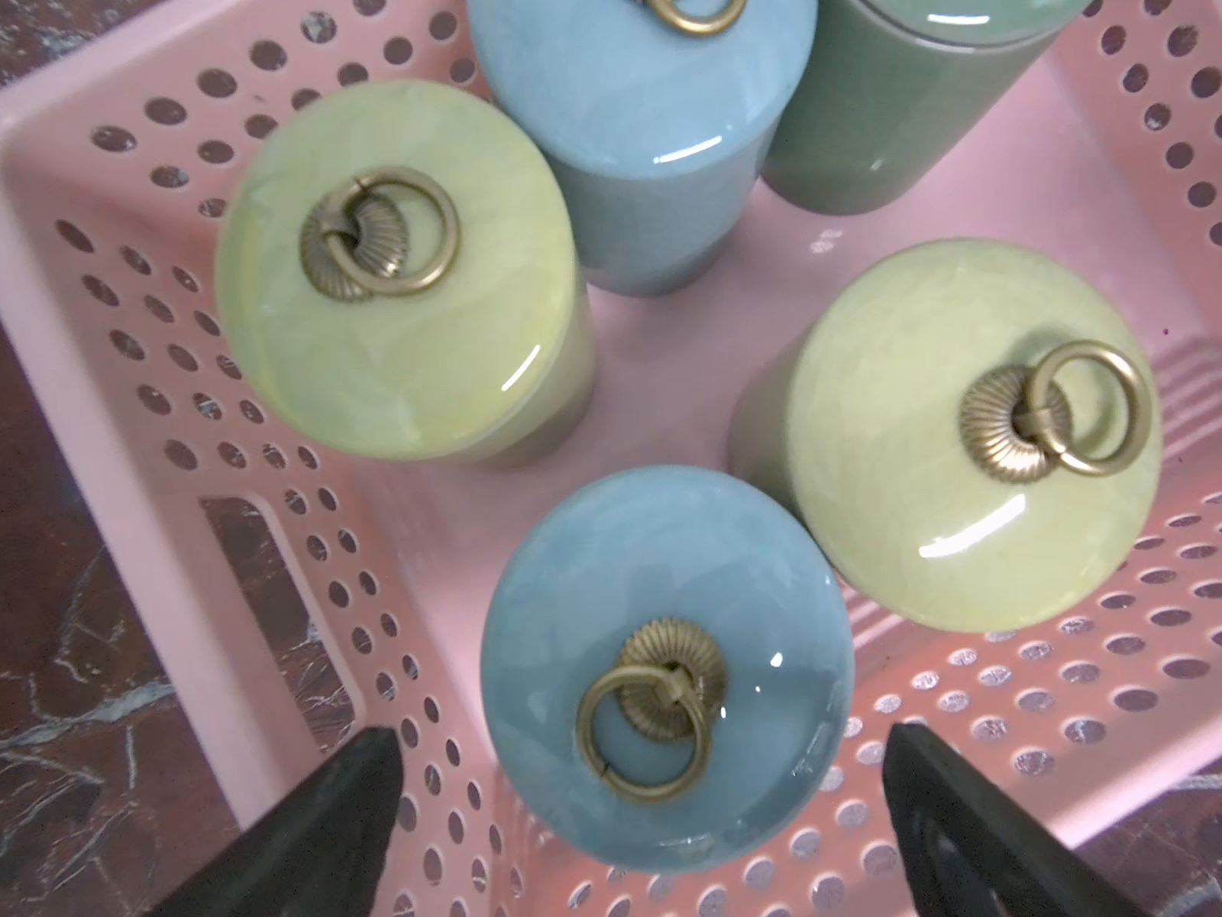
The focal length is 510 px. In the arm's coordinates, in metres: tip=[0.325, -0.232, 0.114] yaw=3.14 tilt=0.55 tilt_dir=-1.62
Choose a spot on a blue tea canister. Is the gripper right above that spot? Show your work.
Blue tea canister: pixel (667, 667)
Spot straight below the gripper: (641, 742)
Gap right in the image ≈ 0.005 m
Gap up in the image ≈ 0.013 m
Image right, in the arm's axes = (cos(yaw), sin(yaw)) = (cos(3.14), sin(3.14)) = (-1.000, 0.002)
Image up, in the arm's axes = (-sin(yaw), cos(yaw)) = (-0.002, -1.000)
Move = gap right * image right + gap up * image up = 0.005 * (-1.000, 0.002) + 0.013 * (-0.002, -1.000) = (-0.005, -0.013) m
New position = tip + move = (0.325, -0.232) + (-0.005, -0.013) = (0.320, -0.245) m
Length of the move = sqrt((-0.005)^2 + (-0.013)^2) = 0.014 m
Lined up (within 0.02 m)? 0.014 < 0.02, so yes
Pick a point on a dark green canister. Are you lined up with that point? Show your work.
Dark green canister: pixel (900, 95)
Spot straight below the gripper: (641, 742)
Gap right in the image ≈ 0.071 m
Gap up in the image ≈ 0.142 m
Image right, in the arm's axes = (cos(yaw), sin(yaw)) = (cos(3.14), sin(3.14)) = (-1.000, 0.002)
Image up, in the arm's axes = (-sin(yaw), cos(yaw)) = (-0.002, -1.000)
Move = gap right * image right + gap up * image up = 0.071 * (-1.000, 0.002) + 0.142 * (-0.002, -1.000) = (-0.071, -0.142) m
New position = tip + move = (0.325, -0.232) + (-0.071, -0.142) = (0.254, -0.374) m
Length of the move = sqrt((-0.071)^2 + (-0.142)^2) = 0.159 m
Lined up (within 0.02 m)? 0.159 >= 0.02, so no
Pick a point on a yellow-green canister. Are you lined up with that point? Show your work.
Yellow-green canister: pixel (973, 437)
Spot straight below the gripper: (641, 742)
Gap right in the image ≈ 0.066 m
Gap up in the image ≈ 0.053 m
Image right, in the arm's axes = (cos(yaw), sin(yaw)) = (cos(3.14), sin(3.14)) = (-1.000, 0.002)
Image up, in the arm's axes = (-sin(yaw), cos(yaw)) = (-0.002, -1.000)
Move = gap right * image right + gap up * image up = 0.066 * (-1.000, 0.002) + 0.053 * (-0.002, -1.000) = (-0.066, -0.053) m
New position = tip + move = (0.325, -0.232) + (-0.066, -0.053) = (0.259, -0.285) m
Length of the move = sqrt((-0.066)^2 + (-0.053)^2) = 0.085 m
Lined up (within 0.02 m)? 0.085 >= 0.02, so no
